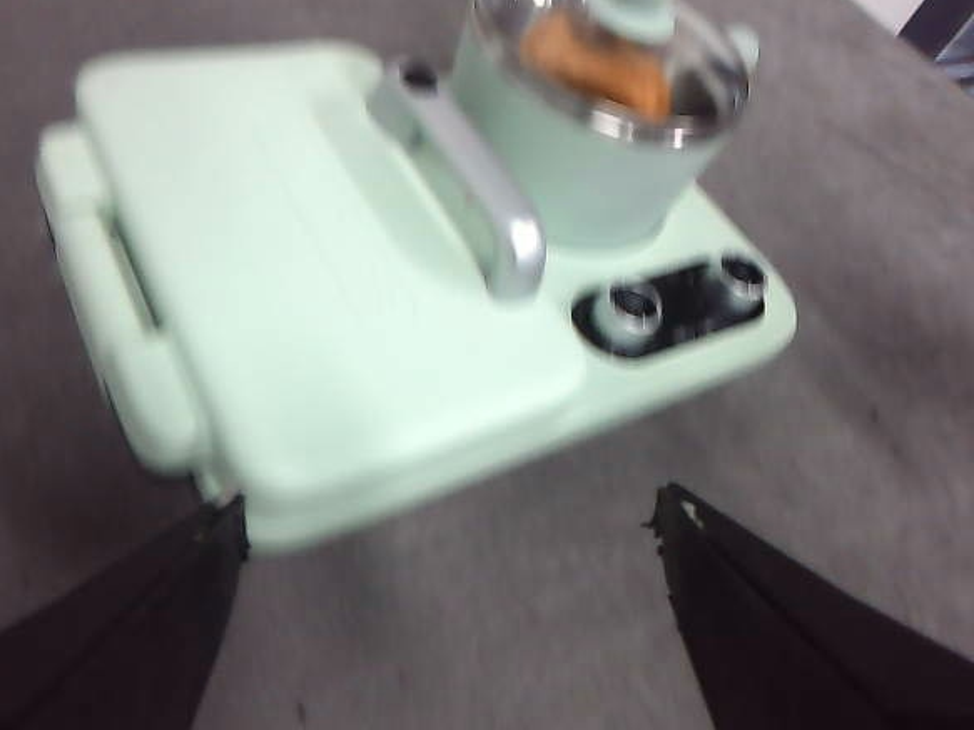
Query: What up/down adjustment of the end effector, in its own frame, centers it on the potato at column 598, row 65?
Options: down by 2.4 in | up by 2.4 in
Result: up by 2.4 in
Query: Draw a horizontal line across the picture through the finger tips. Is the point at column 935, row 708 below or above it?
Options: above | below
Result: below
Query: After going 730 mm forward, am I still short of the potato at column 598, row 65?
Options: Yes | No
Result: No
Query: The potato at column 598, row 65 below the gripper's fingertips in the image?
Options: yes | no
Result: no
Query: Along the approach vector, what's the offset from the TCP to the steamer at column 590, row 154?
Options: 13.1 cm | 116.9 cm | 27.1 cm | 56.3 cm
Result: 27.1 cm
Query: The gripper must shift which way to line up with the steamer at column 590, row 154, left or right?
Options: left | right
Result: right
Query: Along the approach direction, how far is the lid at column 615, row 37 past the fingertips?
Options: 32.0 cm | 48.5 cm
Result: 32.0 cm
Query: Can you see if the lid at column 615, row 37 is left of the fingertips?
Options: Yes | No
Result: No
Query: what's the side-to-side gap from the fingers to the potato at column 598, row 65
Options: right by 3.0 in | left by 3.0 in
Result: right by 3.0 in
